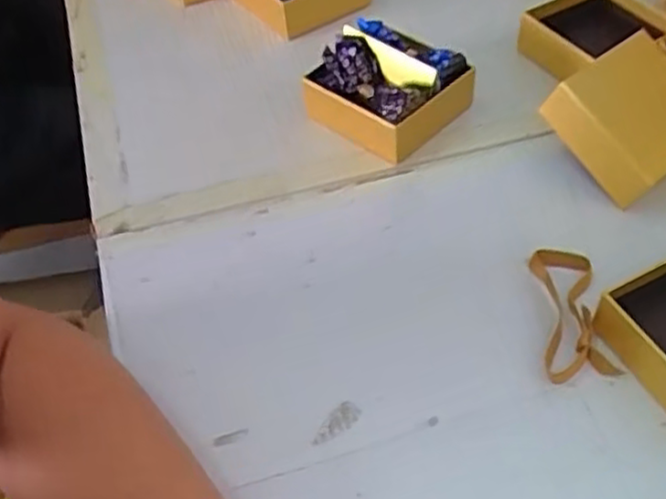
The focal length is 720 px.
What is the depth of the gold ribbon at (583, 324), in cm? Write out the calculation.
Edges: (544, 248), (565, 383)
Real span ≈ 7.8 cm
Span in the image = √((565 - 544)² + (383 - 248)²) = 137 px
Distance = focal length × real span / span in the image = 720 × 7.8 / 137 = 41.0 cm
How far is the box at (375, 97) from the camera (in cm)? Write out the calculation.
Edges: (326, 46), (457, 119)
Real span ≈ 10.5 cm
Span in the image = √((457 - 326)² + (119 - 46)²) = 150 px
Distance = focal length × real span / span in the image = 720 × 10.5 / 150 = 50.4 cm
